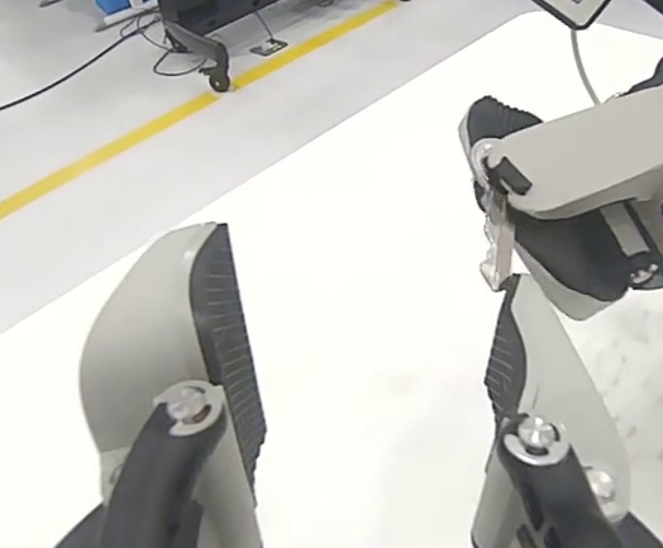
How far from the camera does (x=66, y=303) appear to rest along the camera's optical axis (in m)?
0.432

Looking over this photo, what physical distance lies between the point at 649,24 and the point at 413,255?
2.084 m

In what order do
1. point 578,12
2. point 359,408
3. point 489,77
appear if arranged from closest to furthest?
point 578,12 → point 359,408 → point 489,77

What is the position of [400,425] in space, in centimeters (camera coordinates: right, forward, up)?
(3.7, 31.8, -8.1)

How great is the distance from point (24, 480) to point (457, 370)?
0.811 feet

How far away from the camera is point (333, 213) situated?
18.03 inches

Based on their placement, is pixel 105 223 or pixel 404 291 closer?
pixel 404 291

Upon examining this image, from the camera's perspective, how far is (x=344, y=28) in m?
2.373

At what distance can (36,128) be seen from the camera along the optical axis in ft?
7.155

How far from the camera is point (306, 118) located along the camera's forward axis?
1917 millimetres

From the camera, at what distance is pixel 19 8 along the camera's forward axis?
3280 mm

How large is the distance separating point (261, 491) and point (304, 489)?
2.2cm

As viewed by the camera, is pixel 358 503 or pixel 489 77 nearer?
pixel 358 503

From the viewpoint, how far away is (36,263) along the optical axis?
1596 mm

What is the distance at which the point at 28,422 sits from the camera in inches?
14.23

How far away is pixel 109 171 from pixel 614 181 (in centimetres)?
190.9

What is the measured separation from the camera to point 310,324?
380mm

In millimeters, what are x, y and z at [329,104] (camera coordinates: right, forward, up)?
(-4, 1955, 542)

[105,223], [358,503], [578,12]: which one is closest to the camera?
[578,12]

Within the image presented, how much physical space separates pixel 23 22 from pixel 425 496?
3494 mm

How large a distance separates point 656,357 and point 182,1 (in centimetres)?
225.6

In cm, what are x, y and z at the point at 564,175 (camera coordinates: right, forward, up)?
(5.3, 13.5, 2.2)
